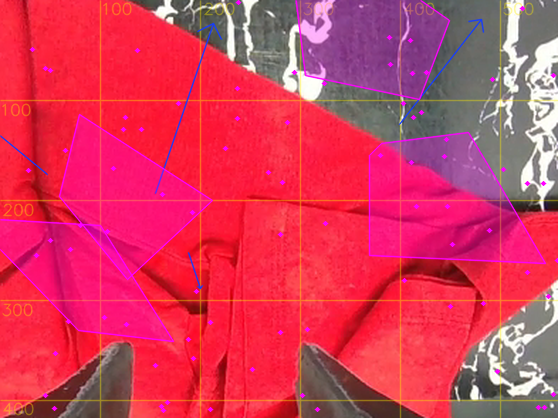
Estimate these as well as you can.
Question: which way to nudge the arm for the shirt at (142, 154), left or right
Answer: left

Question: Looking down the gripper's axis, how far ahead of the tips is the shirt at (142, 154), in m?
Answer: about 0.173m

